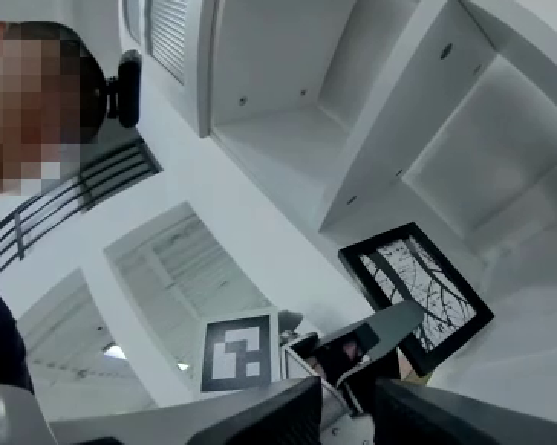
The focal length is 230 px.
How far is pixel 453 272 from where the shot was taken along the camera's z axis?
20.7cm

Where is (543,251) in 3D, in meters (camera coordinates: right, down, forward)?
(0.332, 0.021, 0.170)

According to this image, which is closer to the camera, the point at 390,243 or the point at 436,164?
the point at 390,243

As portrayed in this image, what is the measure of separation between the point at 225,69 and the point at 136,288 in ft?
9.173

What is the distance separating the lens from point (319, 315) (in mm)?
1038

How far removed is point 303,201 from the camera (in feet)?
1.035

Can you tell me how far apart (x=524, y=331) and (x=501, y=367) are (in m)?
0.044

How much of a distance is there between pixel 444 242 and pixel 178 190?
7.145ft

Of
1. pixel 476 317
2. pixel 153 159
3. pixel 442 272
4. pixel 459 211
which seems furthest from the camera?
pixel 153 159

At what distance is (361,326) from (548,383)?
163mm

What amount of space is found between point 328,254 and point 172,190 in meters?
2.127

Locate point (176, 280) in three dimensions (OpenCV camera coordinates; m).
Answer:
(-1.296, 0.681, 2.888)

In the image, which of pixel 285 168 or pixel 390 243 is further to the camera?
pixel 285 168

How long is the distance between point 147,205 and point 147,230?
0.205 meters

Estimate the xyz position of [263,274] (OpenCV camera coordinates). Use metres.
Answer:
(-0.093, 0.307, 1.389)

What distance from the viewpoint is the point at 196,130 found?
0.403m

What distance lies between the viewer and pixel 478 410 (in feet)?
0.129

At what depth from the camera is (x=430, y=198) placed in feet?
1.204

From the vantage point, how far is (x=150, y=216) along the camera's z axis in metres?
1.947

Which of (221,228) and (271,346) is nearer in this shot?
(271,346)

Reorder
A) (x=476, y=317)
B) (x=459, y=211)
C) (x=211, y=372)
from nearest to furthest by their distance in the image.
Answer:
(x=211, y=372)
(x=476, y=317)
(x=459, y=211)

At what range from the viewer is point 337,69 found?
0.419 metres

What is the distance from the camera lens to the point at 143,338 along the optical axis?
138.3cm
